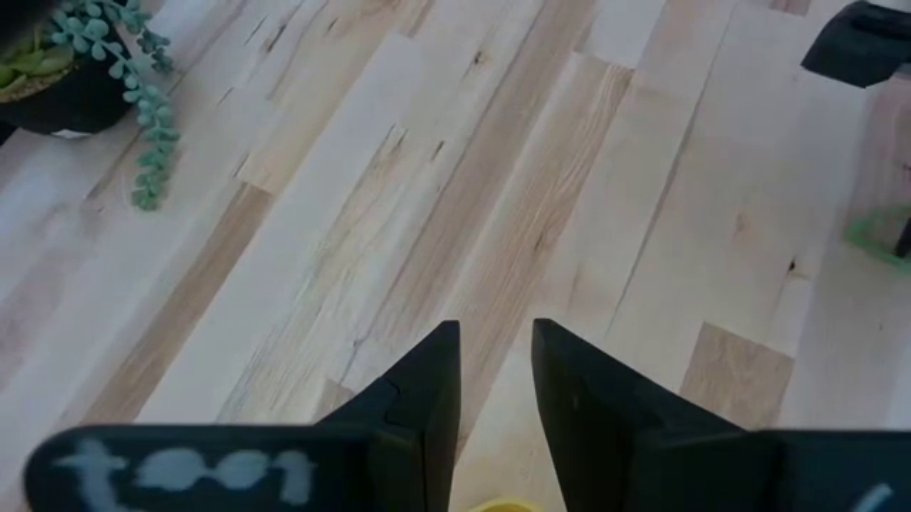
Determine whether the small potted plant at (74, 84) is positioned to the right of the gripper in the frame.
No
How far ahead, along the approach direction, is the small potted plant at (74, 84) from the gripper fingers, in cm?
21
